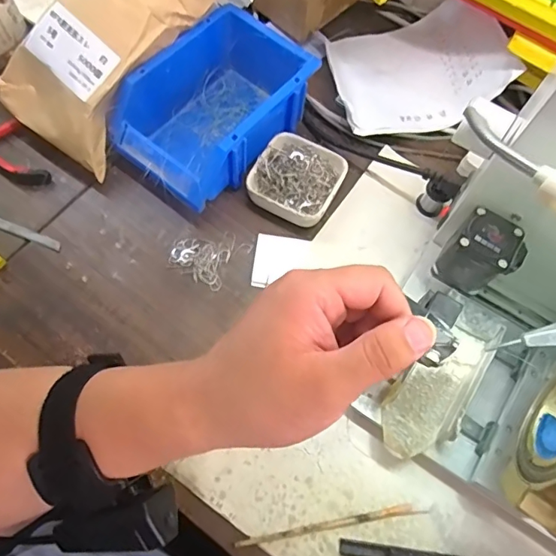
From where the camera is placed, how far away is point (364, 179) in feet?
1.663

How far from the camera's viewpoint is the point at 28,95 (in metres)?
0.473

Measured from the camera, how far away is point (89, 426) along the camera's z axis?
10.29 inches

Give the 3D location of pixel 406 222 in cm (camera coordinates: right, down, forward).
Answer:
(12.8, -5.5, 48.4)

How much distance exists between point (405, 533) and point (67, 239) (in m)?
0.391

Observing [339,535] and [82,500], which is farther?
[339,535]

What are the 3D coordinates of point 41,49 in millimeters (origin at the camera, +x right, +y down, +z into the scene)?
(-212, -205, 437)

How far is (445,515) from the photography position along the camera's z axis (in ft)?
1.282

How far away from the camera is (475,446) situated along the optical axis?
0.392 metres

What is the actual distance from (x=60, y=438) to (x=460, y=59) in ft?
1.729

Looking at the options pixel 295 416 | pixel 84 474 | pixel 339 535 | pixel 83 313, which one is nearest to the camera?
pixel 295 416

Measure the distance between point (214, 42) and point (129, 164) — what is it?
15.2 centimetres

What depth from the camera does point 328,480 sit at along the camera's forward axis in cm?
39.4

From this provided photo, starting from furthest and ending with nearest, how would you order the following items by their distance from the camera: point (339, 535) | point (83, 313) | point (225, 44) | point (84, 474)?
point (225, 44)
point (83, 313)
point (339, 535)
point (84, 474)

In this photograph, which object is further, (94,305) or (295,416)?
(94,305)

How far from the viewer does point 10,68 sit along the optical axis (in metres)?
0.466

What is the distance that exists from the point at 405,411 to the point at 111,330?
26.2cm

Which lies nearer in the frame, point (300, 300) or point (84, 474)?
point (300, 300)

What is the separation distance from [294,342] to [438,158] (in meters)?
0.364

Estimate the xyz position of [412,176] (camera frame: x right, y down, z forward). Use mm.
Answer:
(139, -104, 500)

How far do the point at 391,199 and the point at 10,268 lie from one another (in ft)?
1.224

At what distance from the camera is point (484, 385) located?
0.419 m

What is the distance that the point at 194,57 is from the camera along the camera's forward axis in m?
0.486
